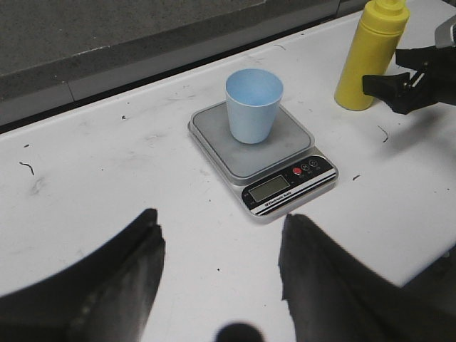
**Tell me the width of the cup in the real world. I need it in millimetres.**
66

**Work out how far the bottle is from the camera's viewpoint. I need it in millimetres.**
478

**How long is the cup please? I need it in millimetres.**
101

